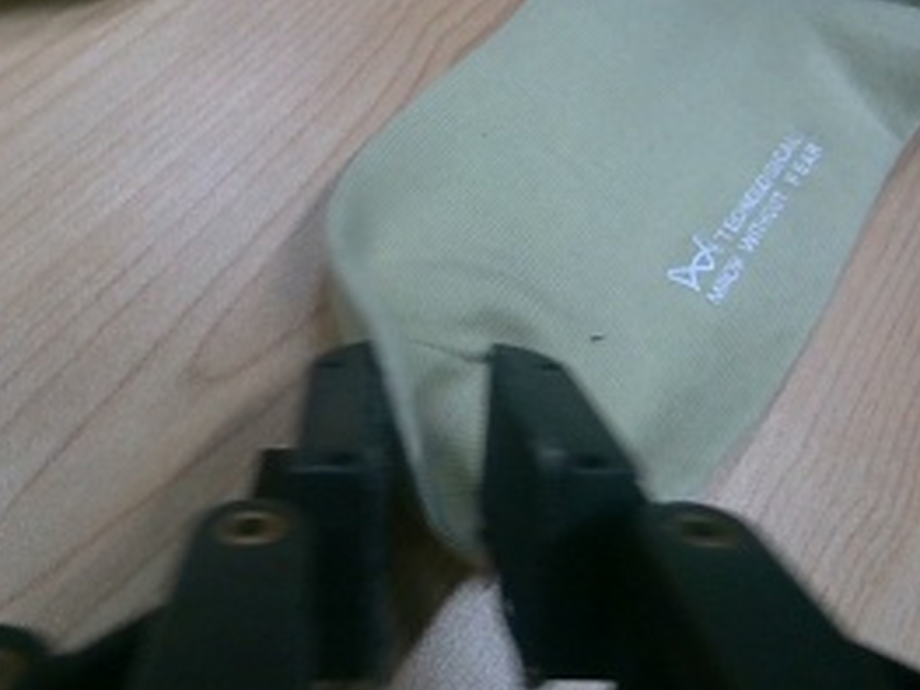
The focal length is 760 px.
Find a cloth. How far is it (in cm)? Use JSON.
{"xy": [599, 208], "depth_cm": 12.0}
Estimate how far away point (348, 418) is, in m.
0.082
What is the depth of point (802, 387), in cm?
12.9
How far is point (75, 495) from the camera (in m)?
0.102
